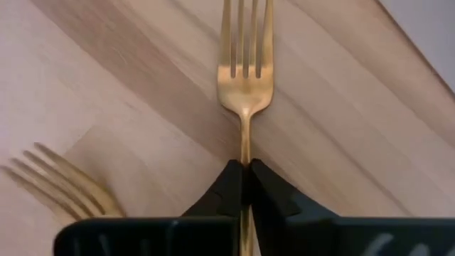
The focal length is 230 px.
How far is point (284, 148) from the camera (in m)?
0.11
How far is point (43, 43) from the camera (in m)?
0.12
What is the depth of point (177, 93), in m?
0.11
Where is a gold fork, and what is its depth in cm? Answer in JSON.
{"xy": [57, 183], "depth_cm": 11.4}
